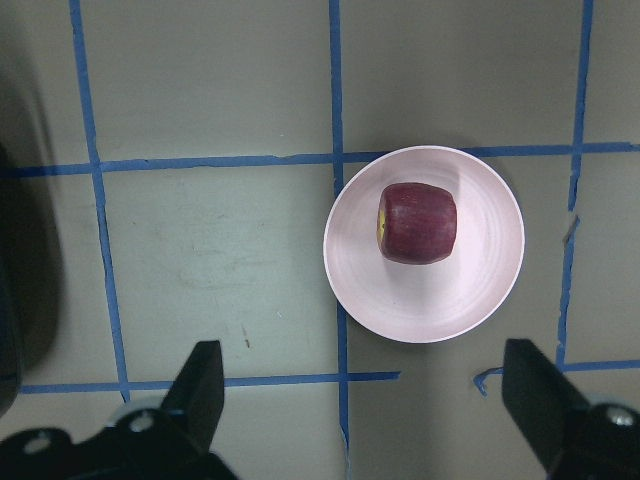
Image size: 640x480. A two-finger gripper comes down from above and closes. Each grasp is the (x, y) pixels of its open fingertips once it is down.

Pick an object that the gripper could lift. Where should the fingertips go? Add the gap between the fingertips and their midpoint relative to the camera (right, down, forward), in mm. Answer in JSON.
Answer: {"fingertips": [[369, 221], [461, 224]], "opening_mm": 84, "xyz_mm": [80, -14, 427]}

